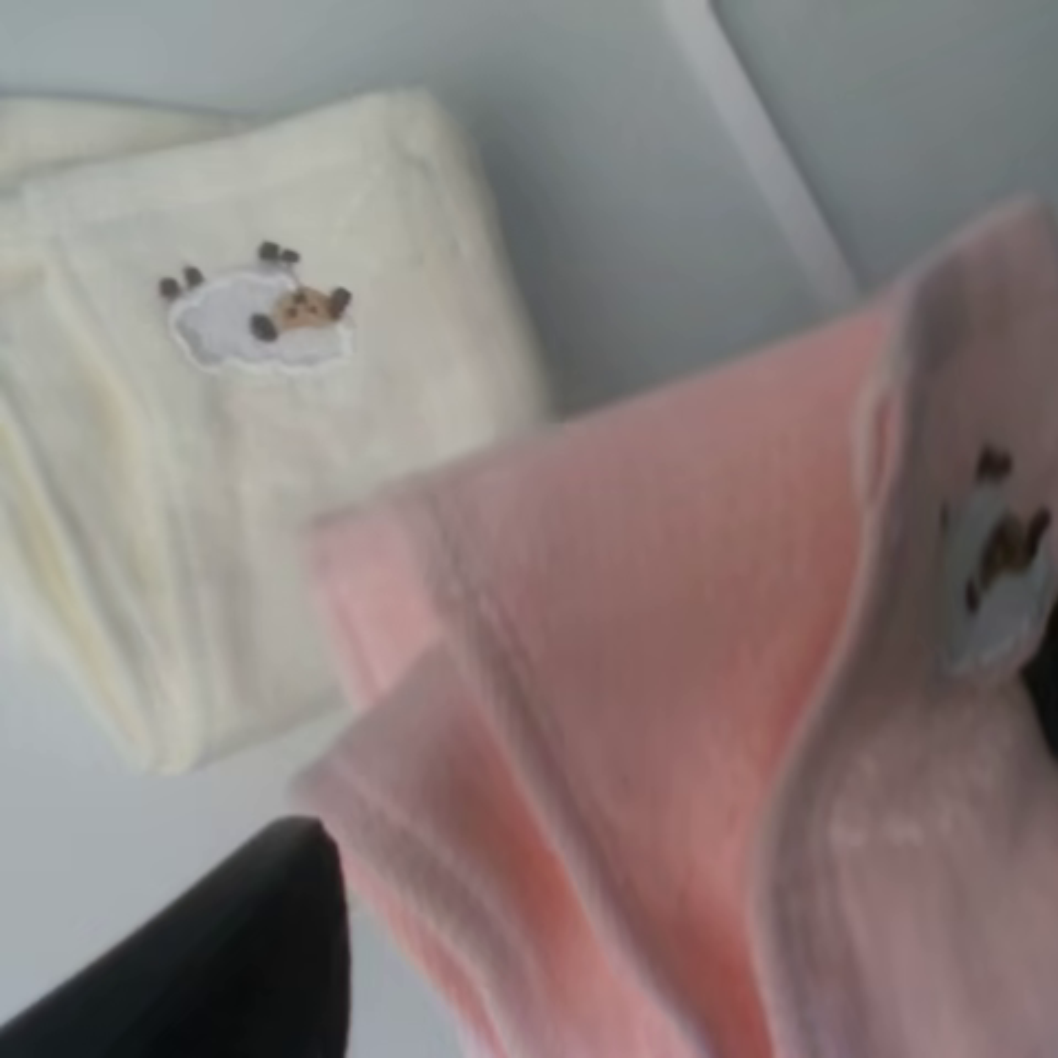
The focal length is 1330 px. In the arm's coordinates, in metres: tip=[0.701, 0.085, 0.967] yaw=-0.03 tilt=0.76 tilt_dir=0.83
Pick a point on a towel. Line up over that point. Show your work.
Towel: at (325, 320)
Where the gripper would land: (214, 791)
Offset right in the picture: about 0.003 m
Offset up in the picture: about 0.096 m
Picture right, in the arm's axes = (cos(yaw), sin(yaw)) = (cos(-0.03), sin(-0.03)) = (1.000, -0.030)
Picture up, in the arm's axes = (-sin(yaw), cos(yaw)) = (0.030, 1.000)
Move = offset right * picture right + offset up * picture up = 0.003 * (1.000, -0.030) + 0.096 * (0.030, 1.000) = (0.006, 0.096) m
New position = tip + move = (0.701, 0.085) + (0.006, 0.096) = (0.707, 0.181) m
Distance to move = sqrt(0.006^2 + 0.096^2) = 0.096 m
Lined up before the move (within 0.02 m)? 0.096 >= 0.02, so no
